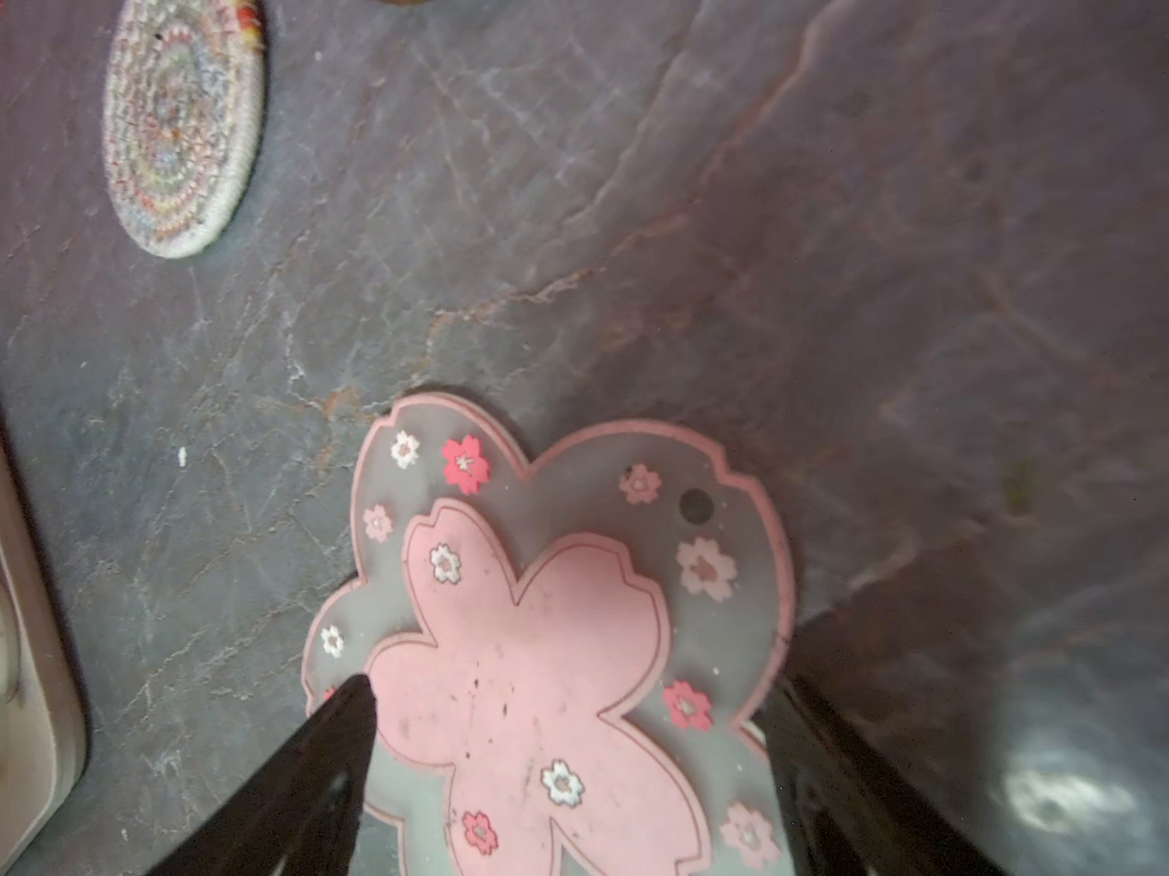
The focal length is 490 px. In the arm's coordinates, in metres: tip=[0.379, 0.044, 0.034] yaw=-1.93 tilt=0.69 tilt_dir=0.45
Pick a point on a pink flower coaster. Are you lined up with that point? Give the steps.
Pink flower coaster: pixel (554, 606)
Where the gripper would land if lowered vertically: (601, 663)
Offset right in the image: about -0.012 m
Offset up in the image: about 0.009 m
Image right, in the arm's axes = (cos(yaw), sin(yaw)) = (cos(-1.93), sin(-1.93)) = (-0.352, -0.936)
Image up, in the arm's axes = (-sin(yaw), cos(yaw)) = (0.936, -0.352)
Move = offset right * image right + offset up * image up = -0.012 * (-0.352, -0.936) + 0.009 * (0.936, -0.352) = (0.013, 0.008) m
Goal = tip + move = (0.379, 0.044) + (0.013, 0.008) = (0.392, 0.052) m
Distance to move = sqrt(0.013^2 + 0.008^2) = 0.015 m
Lined up (within 0.02 m)? 0.015 < 0.02, so yes
